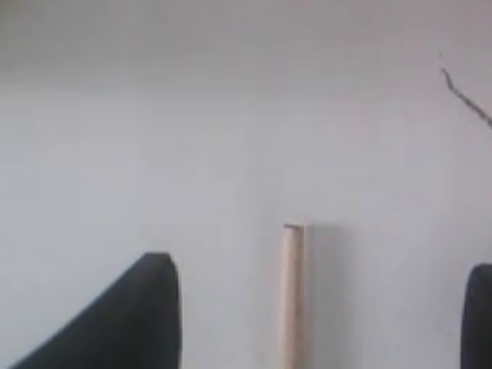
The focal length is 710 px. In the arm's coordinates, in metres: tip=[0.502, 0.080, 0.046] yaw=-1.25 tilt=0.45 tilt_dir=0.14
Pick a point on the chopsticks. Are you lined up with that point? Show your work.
Chopsticks: at (290, 365)
Going straight down, the gripper lands at: (308, 309)
Gap right in the image ≈ -0.004 m
Gap up in the image ≈ -0.012 m
Image right, in the arm's axes = (cos(yaw), sin(yaw)) = (cos(-1.25), sin(-1.25)) = (0.315, -0.949)
Image up, in the arm's axes = (-sin(yaw), cos(yaw)) = (0.949, 0.315)
Move = gap right × image right + gap up × image up = -0.004 × (0.315, -0.949) + (-0.012) × (0.949, 0.315) = (-0.013, 0.000) m
New position = tip + move = (0.502, 0.080) + (-0.013, 0.000) = (0.489, 0.080) m
Distance to move = √((-0.013)² + 0.000²) = 0.013 m
Lined up (within 0.02 m)? 0.013 < 0.02, so yes
